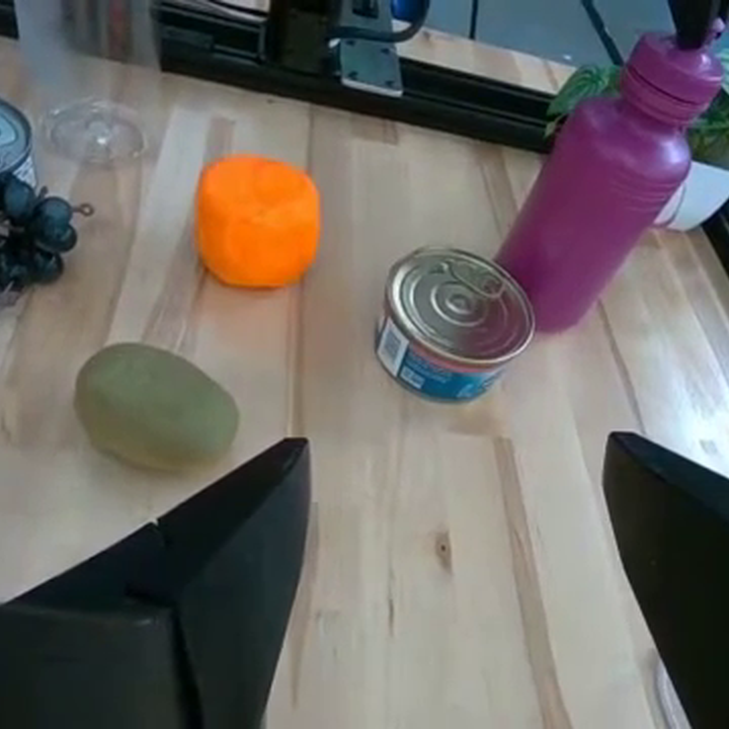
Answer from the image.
Q: To guide a person at the camera from the purple bottle at 618,165 to the tin can at 456,327, do I say go right or left?
A: left
Q: If I poke the purple bottle at 618,165 on its right side, will it slide toward the centre of the photo?
A: yes
